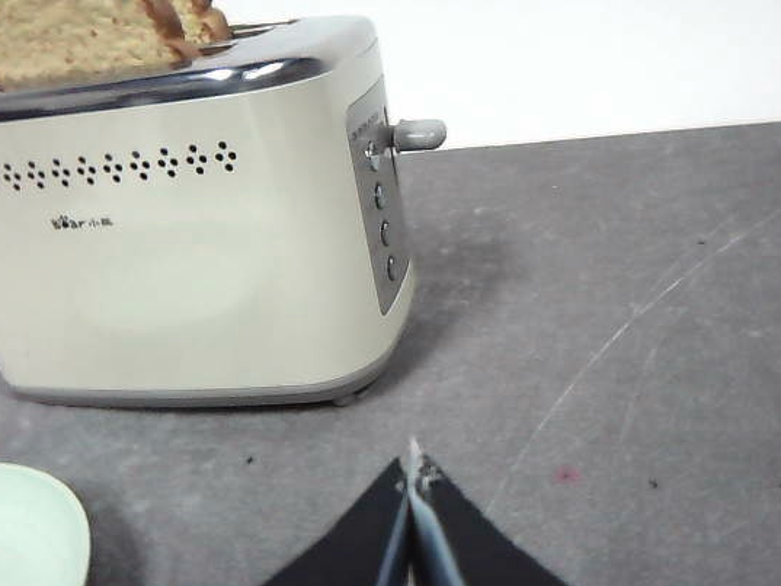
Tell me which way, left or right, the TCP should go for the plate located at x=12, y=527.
Left.

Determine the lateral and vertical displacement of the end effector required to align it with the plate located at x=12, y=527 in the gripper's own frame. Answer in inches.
7.3 in to the left / 4.6 in down.

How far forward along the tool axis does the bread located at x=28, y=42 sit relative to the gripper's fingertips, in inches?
8.5 in.

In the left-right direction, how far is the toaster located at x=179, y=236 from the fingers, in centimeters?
10.8 cm to the left.

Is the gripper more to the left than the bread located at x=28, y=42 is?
No.

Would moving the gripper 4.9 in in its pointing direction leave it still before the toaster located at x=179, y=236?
Yes.

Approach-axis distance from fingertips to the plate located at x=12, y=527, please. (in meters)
0.140 m.

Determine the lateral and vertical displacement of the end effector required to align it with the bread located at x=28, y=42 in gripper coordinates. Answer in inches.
6.9 in to the left / 3.7 in up.

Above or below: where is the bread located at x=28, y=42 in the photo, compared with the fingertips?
Above.

